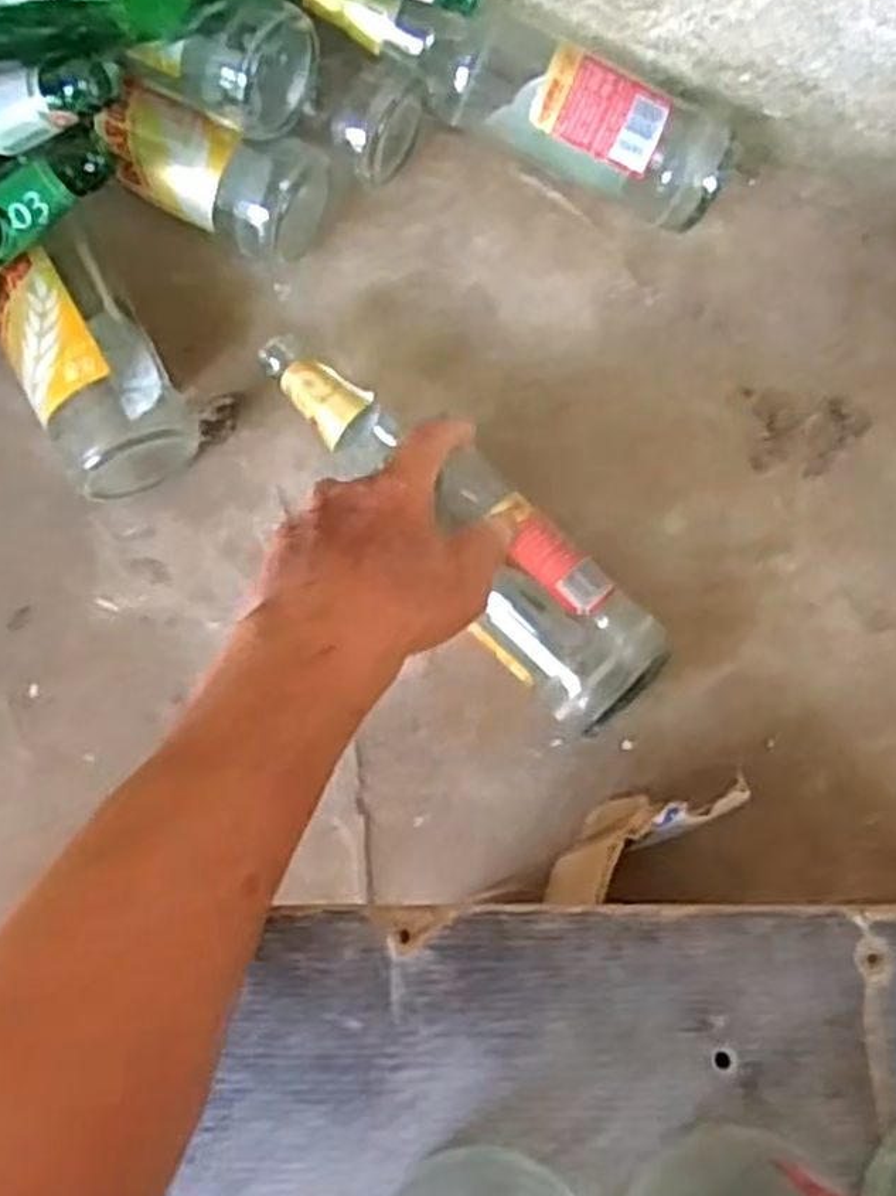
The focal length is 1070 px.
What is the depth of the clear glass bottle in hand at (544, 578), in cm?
56.1
